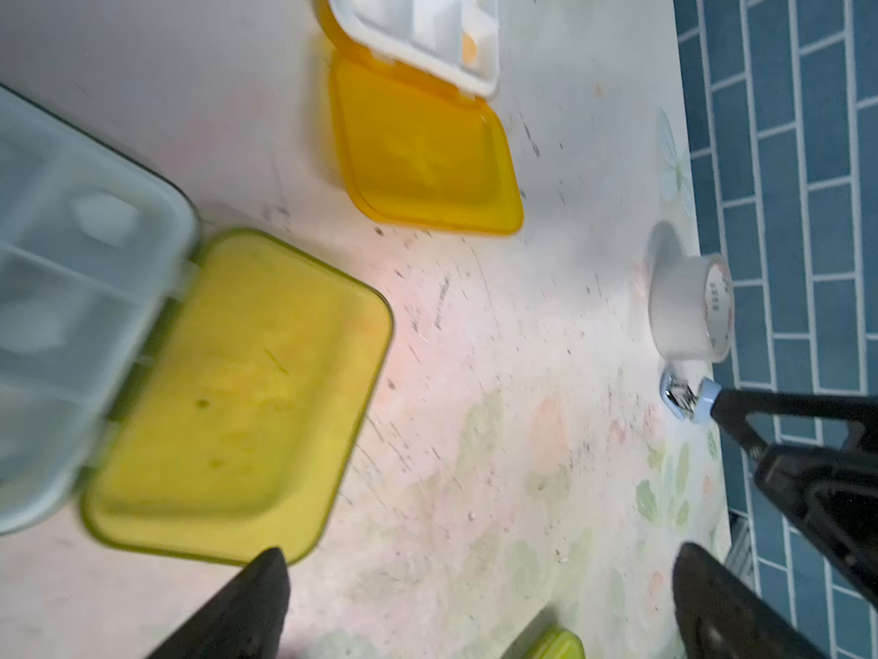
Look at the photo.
Suppose a bug flipped the camera feed horizontally. Would the yellow-green lid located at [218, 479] then show up to the right or left of the tape roll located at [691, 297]?
=> right
If I nudge the yellow-green lid away from the tape roll, which way does it travel in the photo, left or right?
=> left
If the tape roll and the yellow-green lid were slid sideways until both sat on one line of sight from the camera, which would block the view of the other, the yellow-green lid or the tape roll?
=> the yellow-green lid
If someone viewed this photo upside down, would the tape roll look higher than the yellow-green lid to them?
=> no
Reading the image from its top edge downward, does the tape roll come after the yellow-green lid?
=> no
